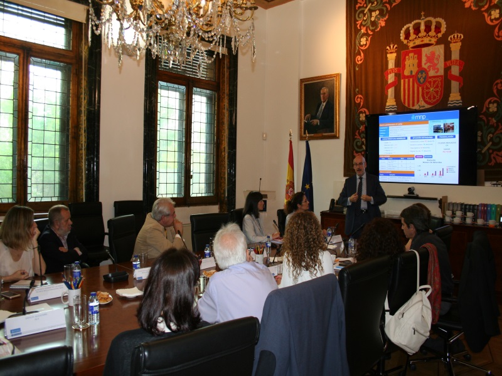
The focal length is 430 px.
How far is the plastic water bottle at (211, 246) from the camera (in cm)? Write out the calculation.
Edge pixels: (211, 237), (212, 256)
True size ≈ 16.9 cm
Apparent size = sqrt((212 - 211)^2 + (256 - 237)^2) = 19 px
Distance = focal length * true size / apparent size = 430 * 16.9 / 19 = 382.5 cm
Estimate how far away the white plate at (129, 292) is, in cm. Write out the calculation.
Edge pixels: (117, 294), (143, 291)
True size ≈ 15.0 cm
Apparent size = sqrt((143 - 117)^2 + (294 - 291)^2) = 26 px
Distance = focal length * true size / apparent size = 430 * 15.0 / 26 = 248.1 cm
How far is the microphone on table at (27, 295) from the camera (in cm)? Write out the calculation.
Edge pixels: (32, 279), (22, 314)
True size ≈ 18.9 cm
Apparent size = sqrt((32 - 22)^2 + (314 - 279)^2) = 36 px
Distance = focal length * true size / apparent size = 430 * 18.9 / 36 = 225.7 cm
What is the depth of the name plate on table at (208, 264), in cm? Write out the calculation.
Edge pixels: (200, 265), (215, 262)
True size ≈ 11.4 cm
Apparent size = sqrt((215 - 200)^2 + (265 - 262)^2) = 15 px
Distance = focal length * true size / apparent size = 430 * 11.4 / 15 = 326.8 cm
